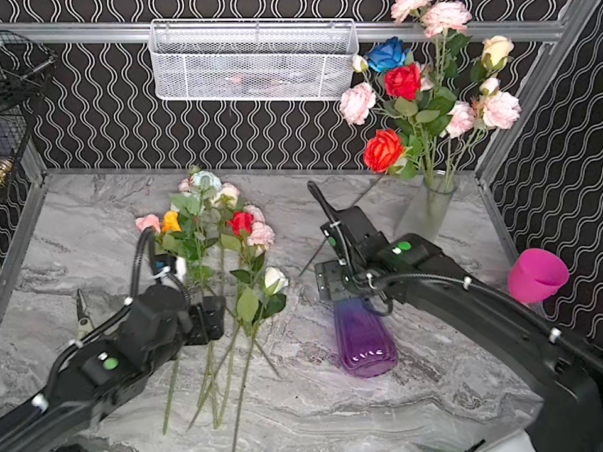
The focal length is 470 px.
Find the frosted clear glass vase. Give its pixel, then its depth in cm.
(439, 186), 95.5 cm
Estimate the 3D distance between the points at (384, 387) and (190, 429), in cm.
36.7
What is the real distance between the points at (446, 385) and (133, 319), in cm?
62.5
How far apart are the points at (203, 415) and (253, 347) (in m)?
0.156
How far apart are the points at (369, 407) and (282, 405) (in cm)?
15.8
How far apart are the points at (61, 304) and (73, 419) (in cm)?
50.1
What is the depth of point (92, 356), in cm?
58.3
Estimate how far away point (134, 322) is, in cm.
59.8
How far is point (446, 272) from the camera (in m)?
0.557
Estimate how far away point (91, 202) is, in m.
1.161
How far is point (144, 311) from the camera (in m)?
0.587
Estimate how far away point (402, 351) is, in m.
0.923
